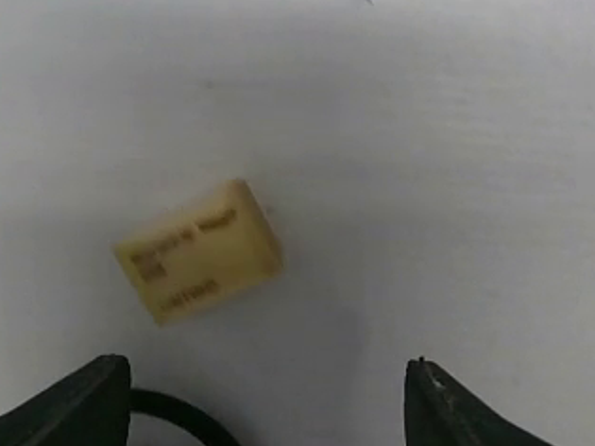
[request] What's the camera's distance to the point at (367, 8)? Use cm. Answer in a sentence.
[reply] It's about 16.1 centimetres away.
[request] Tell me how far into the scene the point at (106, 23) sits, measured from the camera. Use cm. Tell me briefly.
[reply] Depth: 16.4 centimetres.
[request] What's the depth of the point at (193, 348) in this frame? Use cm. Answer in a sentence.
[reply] It's about 18.7 centimetres away.
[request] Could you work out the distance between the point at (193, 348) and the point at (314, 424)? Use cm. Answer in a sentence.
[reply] The distance is about 3.8 centimetres.
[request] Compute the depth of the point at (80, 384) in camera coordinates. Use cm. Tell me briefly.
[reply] Looks like 12.3 centimetres.
